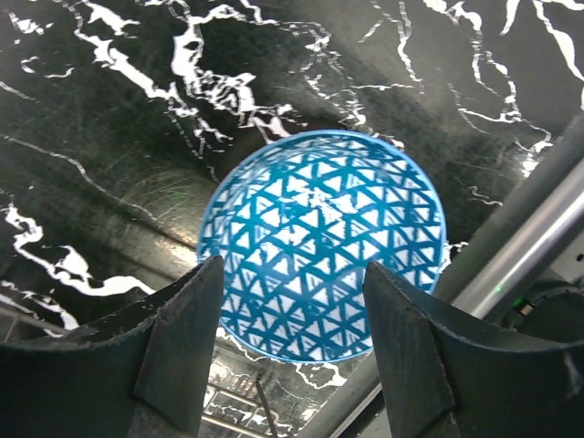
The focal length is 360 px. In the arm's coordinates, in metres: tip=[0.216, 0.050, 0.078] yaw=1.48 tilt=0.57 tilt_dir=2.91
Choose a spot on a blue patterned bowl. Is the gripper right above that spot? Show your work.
Blue patterned bowl: pixel (319, 242)
Spot straight below the gripper: (283, 226)
Error right in the picture ≈ 0.021 m
Error up in the picture ≈ -0.011 m
Picture right, in the arm's axes = (cos(yaw), sin(yaw)) = (cos(1.48), sin(1.48)) = (0.091, 0.996)
Picture up, in the arm's axes = (-sin(yaw), cos(yaw)) = (-0.996, 0.091)
Move = error right · picture right + error up · picture up = 0.021 · (0.091, 0.996) + (-0.011) · (-0.996, 0.091) = (0.013, 0.020) m
Goal = tip + move = (0.216, 0.050) + (0.013, 0.020) = (0.229, 0.070) m
Length of the move = √(0.013² + 0.020²) = 0.024 m
Lined up (within 0.02 m)? 0.024 ≥ 0.02, so no
